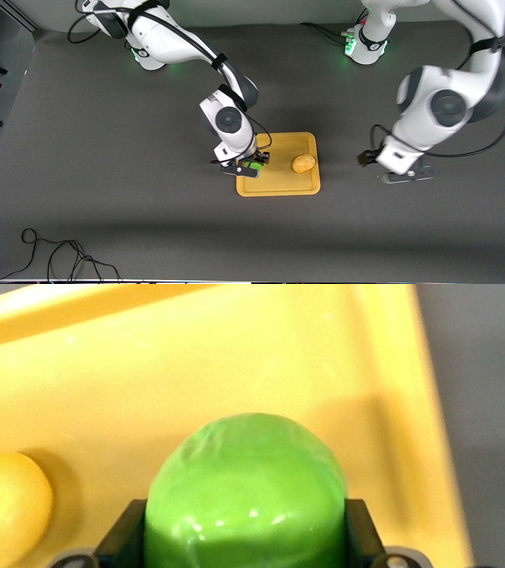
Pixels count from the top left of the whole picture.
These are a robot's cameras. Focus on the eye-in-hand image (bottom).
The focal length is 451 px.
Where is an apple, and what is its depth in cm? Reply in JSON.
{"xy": [244, 531], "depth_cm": 12.6}
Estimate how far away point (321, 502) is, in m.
0.137
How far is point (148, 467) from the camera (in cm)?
27.3
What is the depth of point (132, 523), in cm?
13.8
